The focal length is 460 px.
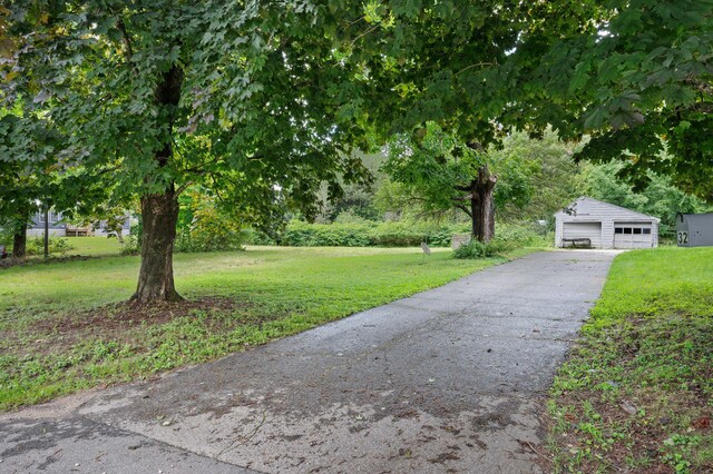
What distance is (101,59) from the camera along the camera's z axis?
5.61m

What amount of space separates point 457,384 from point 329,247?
27.2 meters

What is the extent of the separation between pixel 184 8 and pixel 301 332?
437 cm

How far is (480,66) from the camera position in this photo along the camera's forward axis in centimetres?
532

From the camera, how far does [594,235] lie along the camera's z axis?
31156 mm

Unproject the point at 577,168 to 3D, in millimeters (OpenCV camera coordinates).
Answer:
(18898, -5855, 39281)

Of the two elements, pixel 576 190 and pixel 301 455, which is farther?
pixel 576 190

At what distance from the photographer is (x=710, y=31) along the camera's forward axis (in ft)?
8.48

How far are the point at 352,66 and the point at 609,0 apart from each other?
3736 mm

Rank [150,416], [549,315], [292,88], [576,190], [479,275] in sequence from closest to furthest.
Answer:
[150,416], [292,88], [549,315], [479,275], [576,190]

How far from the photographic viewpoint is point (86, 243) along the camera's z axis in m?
28.9

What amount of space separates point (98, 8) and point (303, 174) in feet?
13.9

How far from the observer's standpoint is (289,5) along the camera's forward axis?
3.72m

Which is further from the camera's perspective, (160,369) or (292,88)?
(292,88)

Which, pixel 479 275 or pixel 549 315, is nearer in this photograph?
pixel 549 315

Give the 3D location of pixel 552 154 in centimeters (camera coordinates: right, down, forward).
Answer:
(1561, -662, 3669)

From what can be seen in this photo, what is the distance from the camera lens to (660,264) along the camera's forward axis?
44.5 feet

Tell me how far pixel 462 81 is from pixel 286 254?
20164 millimetres

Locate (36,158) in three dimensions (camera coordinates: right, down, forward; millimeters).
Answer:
(-3656, -896, 5246)

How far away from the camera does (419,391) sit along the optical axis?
167 inches

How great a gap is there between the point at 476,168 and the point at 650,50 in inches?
580

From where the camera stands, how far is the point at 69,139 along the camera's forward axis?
17.2 ft

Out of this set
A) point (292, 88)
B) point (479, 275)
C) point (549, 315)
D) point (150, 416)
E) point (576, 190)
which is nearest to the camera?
point (150, 416)
